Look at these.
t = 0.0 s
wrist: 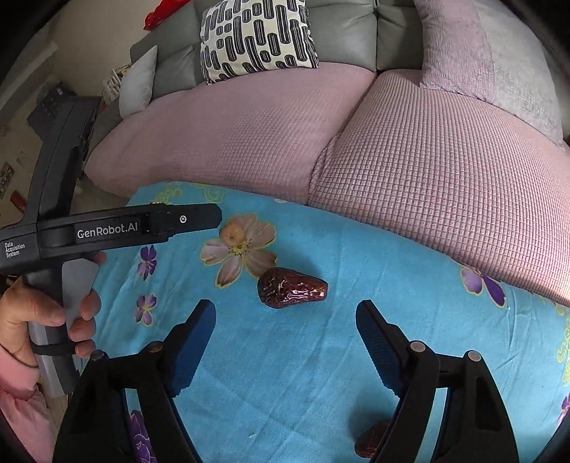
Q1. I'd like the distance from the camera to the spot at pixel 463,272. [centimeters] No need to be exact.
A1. The spot at pixel 463,272 appears at a camera distance of 15 centimeters.

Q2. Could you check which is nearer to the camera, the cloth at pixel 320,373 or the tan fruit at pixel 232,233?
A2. Of the cloth at pixel 320,373 and the tan fruit at pixel 232,233, the one in front from the camera's view is the cloth.

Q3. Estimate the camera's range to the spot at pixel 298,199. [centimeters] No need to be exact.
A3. The distance between the camera and the spot at pixel 298,199 comes out to 28 centimeters.

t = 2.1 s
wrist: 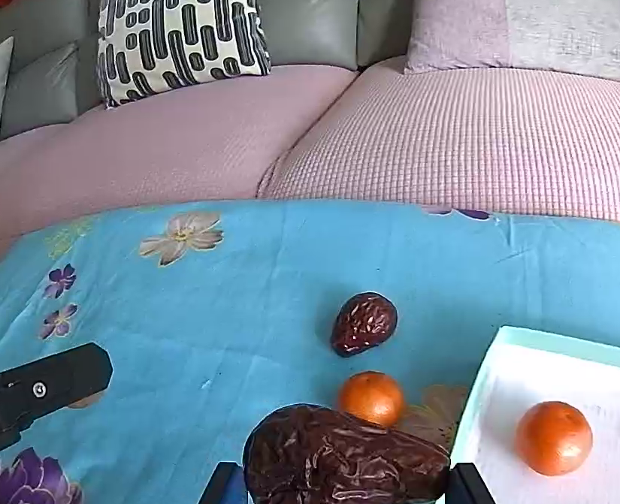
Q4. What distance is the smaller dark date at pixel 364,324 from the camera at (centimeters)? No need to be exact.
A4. Relative to the camera, the smaller dark date at pixel 364,324 sits at a depth of 27 centimeters.

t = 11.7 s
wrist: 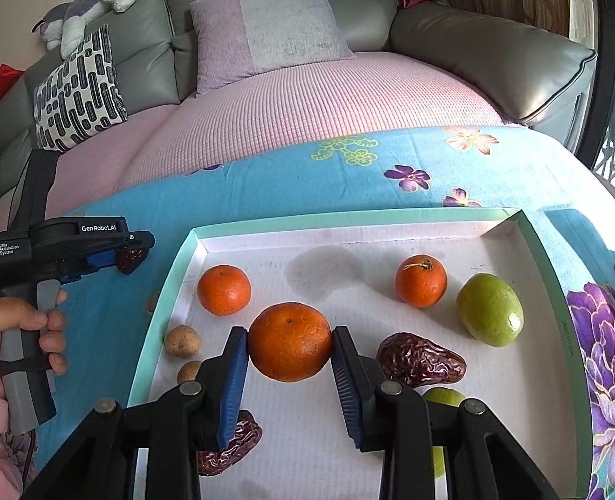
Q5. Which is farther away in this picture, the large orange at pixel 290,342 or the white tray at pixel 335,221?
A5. Of the large orange at pixel 290,342 and the white tray at pixel 335,221, the one sitting further away is the white tray.

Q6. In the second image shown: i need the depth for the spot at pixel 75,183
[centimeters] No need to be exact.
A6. The spot at pixel 75,183 sits 65 centimeters from the camera.

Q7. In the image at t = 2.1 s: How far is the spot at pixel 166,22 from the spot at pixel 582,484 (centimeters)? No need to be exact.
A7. The spot at pixel 166,22 and the spot at pixel 582,484 sit about 95 centimeters from each other.

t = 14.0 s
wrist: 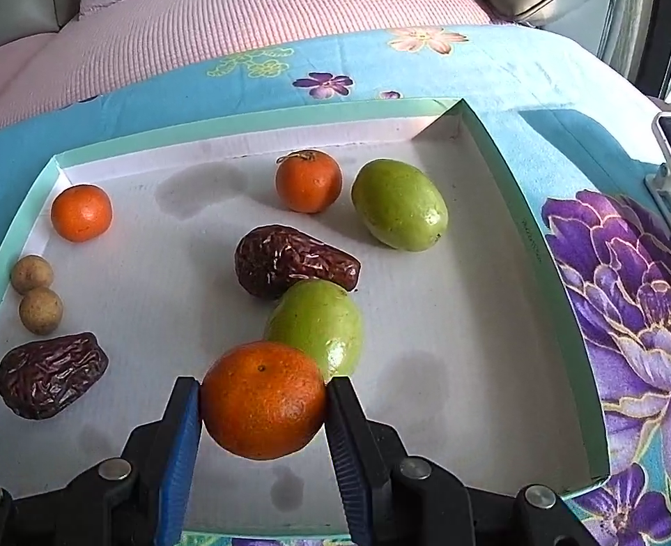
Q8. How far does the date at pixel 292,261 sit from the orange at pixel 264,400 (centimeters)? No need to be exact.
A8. The date at pixel 292,261 lies at a distance from the orange at pixel 264,400 of about 9 centimeters.

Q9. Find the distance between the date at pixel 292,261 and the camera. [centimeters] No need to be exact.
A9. In camera coordinates, the date at pixel 292,261 has a depth of 18 centimeters.

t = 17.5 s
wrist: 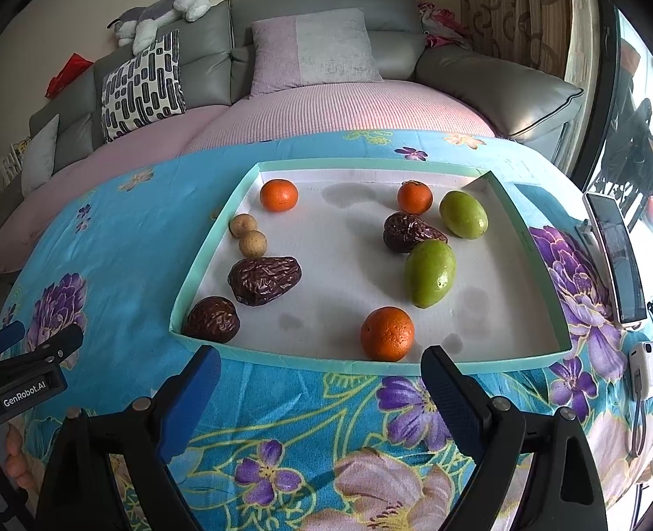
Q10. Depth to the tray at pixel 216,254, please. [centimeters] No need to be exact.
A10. In this image, the depth of the tray at pixel 216,254 is roughly 23 centimeters.

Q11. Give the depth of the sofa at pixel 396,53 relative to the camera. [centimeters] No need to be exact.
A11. Along the camera's viewing axis, the sofa at pixel 396,53 is 73 centimeters out.

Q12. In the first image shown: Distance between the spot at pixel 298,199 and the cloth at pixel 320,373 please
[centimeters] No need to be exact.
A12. As the crow flies, the spot at pixel 298,199 to the cloth at pixel 320,373 is 21 centimeters.

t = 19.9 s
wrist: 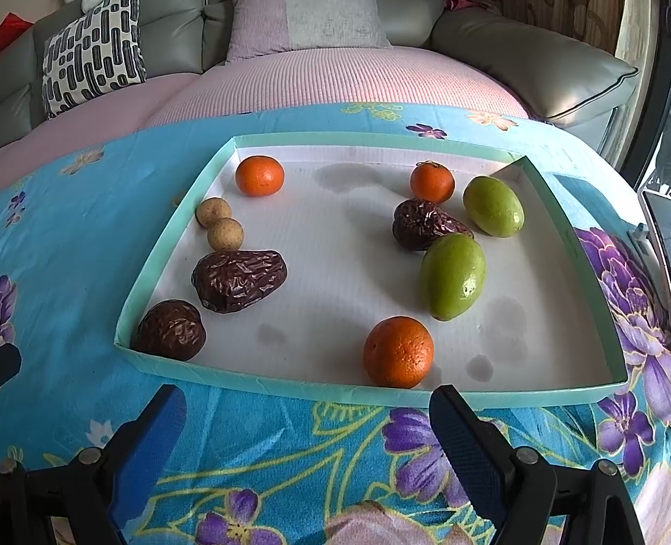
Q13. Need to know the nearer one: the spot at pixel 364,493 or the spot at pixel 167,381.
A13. Measured from the camera, the closer of the spot at pixel 364,493 and the spot at pixel 167,381 is the spot at pixel 364,493.

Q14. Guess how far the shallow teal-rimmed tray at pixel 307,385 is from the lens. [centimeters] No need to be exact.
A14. The shallow teal-rimmed tray at pixel 307,385 is at a depth of 13 centimeters.

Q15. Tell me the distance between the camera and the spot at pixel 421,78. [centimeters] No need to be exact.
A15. Relative to the camera, the spot at pixel 421,78 sits at a depth of 48 centimeters.

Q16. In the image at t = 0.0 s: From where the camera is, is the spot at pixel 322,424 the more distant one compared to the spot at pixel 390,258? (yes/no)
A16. No.

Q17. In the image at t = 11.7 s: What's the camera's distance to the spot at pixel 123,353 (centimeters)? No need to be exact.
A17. The spot at pixel 123,353 has a depth from the camera of 20 centimeters.

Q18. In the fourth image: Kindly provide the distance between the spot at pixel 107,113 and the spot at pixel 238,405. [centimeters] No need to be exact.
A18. The distance from the spot at pixel 107,113 to the spot at pixel 238,405 is 34 centimeters.

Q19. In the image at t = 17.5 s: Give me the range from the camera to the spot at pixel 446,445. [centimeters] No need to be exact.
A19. The depth of the spot at pixel 446,445 is 12 centimeters.

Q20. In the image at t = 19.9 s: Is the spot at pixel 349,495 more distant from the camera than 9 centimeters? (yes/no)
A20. Yes.

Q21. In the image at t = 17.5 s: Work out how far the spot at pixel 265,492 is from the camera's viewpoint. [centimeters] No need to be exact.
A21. The distance between the camera and the spot at pixel 265,492 comes out to 11 centimeters.

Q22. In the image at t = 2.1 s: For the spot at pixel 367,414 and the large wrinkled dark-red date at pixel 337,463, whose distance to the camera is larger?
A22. Of the spot at pixel 367,414 and the large wrinkled dark-red date at pixel 337,463, the one farther from the camera is the spot at pixel 367,414.

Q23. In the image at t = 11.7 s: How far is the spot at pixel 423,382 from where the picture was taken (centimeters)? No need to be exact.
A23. Relative to the camera, the spot at pixel 423,382 sits at a depth of 14 centimeters.

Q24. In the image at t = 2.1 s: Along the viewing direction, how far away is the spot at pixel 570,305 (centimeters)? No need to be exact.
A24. The range from the camera to the spot at pixel 570,305 is 27 centimeters.

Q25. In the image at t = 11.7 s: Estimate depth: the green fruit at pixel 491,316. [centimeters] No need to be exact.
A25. From where the picture was taken, the green fruit at pixel 491,316 is about 14 centimeters away.

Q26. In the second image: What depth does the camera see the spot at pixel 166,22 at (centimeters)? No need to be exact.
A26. The depth of the spot at pixel 166,22 is 81 centimeters.

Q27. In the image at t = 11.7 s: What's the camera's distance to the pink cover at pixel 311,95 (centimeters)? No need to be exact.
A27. The depth of the pink cover at pixel 311,95 is 44 centimeters.

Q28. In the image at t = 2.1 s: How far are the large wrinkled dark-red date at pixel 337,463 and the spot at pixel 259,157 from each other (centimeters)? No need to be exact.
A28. Measured in 3D, the distance from the large wrinkled dark-red date at pixel 337,463 to the spot at pixel 259,157 is 53 centimeters.

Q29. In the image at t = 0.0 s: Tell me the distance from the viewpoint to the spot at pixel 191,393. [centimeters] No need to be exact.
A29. Along the camera's viewing axis, the spot at pixel 191,393 is 16 centimeters out.

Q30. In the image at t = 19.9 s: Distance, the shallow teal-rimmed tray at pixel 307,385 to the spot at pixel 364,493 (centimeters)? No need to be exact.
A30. The Euclidean distance from the shallow teal-rimmed tray at pixel 307,385 to the spot at pixel 364,493 measures 6 centimeters.

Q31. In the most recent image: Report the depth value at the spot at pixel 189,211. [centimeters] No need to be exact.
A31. The camera is separated from the spot at pixel 189,211 by 23 centimeters.

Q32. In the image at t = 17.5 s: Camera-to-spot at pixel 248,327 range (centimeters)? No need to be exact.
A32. In camera coordinates, the spot at pixel 248,327 has a depth of 19 centimeters.

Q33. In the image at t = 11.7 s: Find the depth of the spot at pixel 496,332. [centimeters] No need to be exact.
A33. The estimated depth of the spot at pixel 496,332 from the camera is 14 centimeters.

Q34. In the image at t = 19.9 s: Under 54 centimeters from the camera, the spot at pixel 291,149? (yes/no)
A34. Yes.

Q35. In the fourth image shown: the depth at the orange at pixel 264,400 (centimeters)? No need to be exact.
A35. Along the camera's viewing axis, the orange at pixel 264,400 is 10 centimeters out.

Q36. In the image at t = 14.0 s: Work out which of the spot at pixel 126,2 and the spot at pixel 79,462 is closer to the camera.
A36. Between the spot at pixel 79,462 and the spot at pixel 126,2, the nearer to the camera turns out to be the spot at pixel 79,462.

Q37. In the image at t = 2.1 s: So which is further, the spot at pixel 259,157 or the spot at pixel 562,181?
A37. From the camera's viewpoint, the farther of the spot at pixel 259,157 and the spot at pixel 562,181 is the spot at pixel 259,157.

